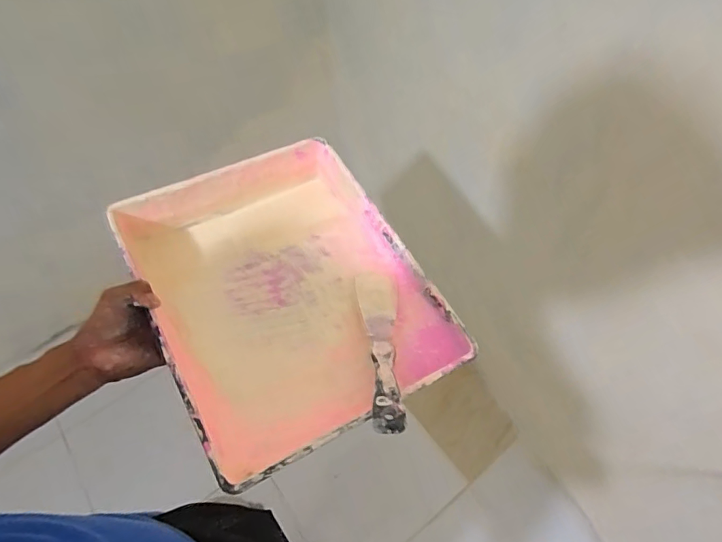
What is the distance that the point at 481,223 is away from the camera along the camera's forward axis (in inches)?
40.01

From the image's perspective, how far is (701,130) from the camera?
1.722 ft

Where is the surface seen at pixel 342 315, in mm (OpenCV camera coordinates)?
(-21, 51, 531)

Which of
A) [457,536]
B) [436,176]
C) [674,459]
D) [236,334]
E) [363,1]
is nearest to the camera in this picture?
[236,334]

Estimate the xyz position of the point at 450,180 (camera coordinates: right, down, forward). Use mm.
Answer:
(193, -196, 1000)

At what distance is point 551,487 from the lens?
3.721ft

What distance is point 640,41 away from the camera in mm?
523

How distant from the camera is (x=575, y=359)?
0.99m

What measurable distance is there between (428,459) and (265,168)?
92.4 centimetres

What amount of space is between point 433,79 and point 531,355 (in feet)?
2.11

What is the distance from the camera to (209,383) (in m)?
0.48

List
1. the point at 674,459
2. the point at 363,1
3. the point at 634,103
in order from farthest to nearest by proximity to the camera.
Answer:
the point at 674,459 > the point at 363,1 > the point at 634,103

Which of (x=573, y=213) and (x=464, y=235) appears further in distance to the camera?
(x=464, y=235)

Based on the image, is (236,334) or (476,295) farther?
(476,295)

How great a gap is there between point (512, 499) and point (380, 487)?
33.4 centimetres

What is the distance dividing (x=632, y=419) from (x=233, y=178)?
836 millimetres

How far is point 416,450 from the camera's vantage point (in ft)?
4.02

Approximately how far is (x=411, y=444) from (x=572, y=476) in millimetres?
399

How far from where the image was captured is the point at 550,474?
3.767 ft

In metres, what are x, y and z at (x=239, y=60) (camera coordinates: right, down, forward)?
(-0.229, -0.396, 0.886)

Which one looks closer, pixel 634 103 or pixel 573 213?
pixel 634 103

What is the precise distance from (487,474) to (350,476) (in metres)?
0.36

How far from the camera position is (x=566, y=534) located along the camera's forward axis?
3.497 feet
